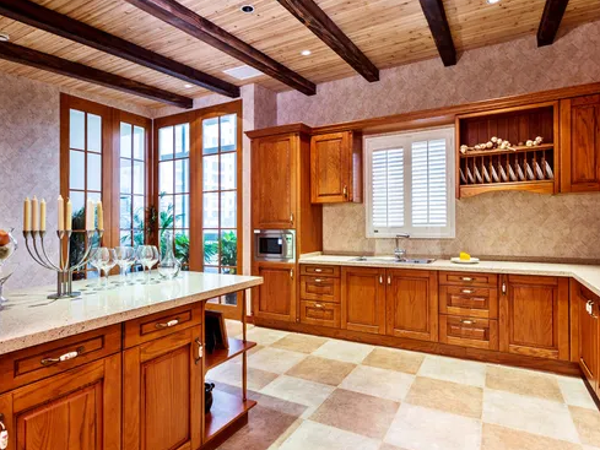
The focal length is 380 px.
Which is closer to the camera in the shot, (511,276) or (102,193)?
(511,276)

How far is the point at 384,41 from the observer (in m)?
3.70

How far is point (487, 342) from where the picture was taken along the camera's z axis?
3318 mm

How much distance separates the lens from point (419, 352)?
3680 millimetres

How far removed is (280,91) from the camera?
16.9 feet

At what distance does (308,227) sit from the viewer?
177 inches

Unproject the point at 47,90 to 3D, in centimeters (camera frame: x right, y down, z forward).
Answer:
(-308, -164, 466)

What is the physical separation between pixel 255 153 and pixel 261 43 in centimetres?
131

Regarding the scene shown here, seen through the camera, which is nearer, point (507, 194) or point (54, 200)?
point (507, 194)

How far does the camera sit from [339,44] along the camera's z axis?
140 inches

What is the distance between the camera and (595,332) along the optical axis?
95.9 inches

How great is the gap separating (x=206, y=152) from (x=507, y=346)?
4.30 m

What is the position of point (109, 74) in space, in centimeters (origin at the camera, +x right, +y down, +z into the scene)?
(-221, -176, 444)

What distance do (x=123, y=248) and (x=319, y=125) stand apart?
3.23m

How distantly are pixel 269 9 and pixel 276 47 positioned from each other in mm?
692

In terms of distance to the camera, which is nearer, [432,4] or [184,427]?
[184,427]

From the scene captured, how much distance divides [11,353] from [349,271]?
3.14 meters

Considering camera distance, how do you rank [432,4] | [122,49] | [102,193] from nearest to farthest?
[432,4]
[122,49]
[102,193]

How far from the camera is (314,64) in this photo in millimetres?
4264

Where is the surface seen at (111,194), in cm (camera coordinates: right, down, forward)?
(-264, -43, 533)

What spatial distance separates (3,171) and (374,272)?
4.22 meters

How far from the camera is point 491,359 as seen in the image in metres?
3.36

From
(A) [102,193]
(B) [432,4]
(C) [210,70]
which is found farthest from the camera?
(A) [102,193]
